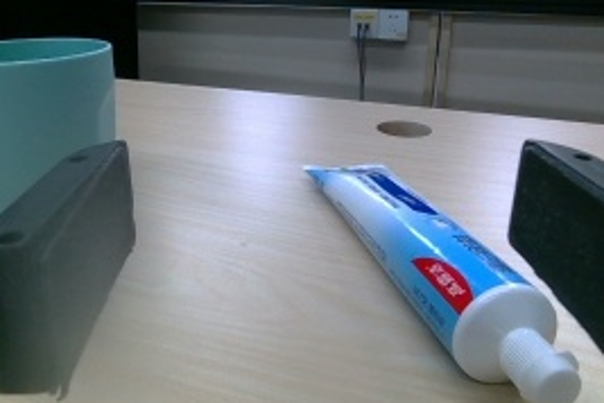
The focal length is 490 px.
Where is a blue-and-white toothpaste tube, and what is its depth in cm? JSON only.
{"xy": [489, 313], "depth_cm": 15.7}
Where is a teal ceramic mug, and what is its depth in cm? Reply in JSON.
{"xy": [19, 91], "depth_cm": 20.9}
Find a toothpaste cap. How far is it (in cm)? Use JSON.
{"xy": [539, 367], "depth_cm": 14.1}
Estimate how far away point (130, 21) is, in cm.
155.8
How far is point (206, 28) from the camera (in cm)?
160.1
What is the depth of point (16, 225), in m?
0.067
